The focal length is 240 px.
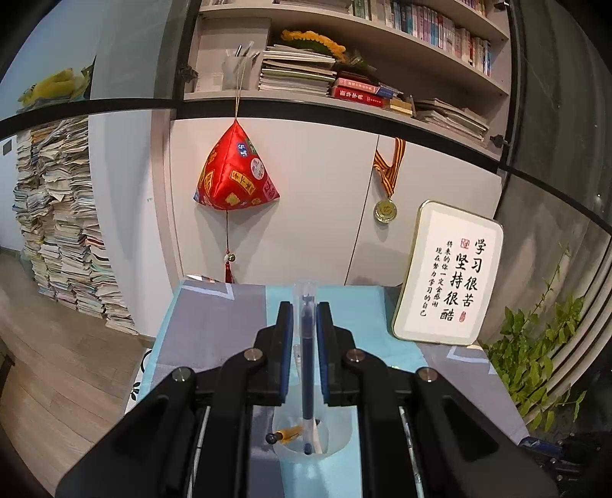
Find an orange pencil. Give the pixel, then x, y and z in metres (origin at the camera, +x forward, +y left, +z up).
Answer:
[288, 435], at (0.153, 0.016, -0.156)

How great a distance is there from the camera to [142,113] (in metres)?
0.363

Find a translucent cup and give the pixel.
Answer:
(336, 440)

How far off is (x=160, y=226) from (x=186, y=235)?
91 millimetres

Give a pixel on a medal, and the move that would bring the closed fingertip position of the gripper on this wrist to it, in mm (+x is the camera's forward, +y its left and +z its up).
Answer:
(385,208), offset (475, -213, 146)

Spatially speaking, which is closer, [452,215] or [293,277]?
[452,215]

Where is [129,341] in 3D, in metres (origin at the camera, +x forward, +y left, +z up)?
(0.749, 0.778, -0.401)

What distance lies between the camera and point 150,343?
745 millimetres

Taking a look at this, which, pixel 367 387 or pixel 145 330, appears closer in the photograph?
pixel 367 387

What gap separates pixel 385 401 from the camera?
5.6 centimetres

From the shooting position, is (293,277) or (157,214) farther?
(293,277)

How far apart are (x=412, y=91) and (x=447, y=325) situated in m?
0.805

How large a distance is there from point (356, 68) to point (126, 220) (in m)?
0.797

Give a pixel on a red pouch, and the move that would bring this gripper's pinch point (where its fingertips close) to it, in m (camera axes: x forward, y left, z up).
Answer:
(235,172), offset (0.280, 0.135, 0.179)

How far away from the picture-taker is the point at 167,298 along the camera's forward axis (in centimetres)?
63.8

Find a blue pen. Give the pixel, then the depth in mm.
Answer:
(307, 364), 115 mm

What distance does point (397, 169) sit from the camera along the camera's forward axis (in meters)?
0.558

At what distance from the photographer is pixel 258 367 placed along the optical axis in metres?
0.075

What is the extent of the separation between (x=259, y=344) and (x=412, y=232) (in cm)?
68.0

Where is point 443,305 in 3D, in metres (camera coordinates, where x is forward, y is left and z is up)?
(0.352, -0.238, -0.096)

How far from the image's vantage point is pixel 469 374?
294 mm

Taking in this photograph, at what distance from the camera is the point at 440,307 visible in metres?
0.353
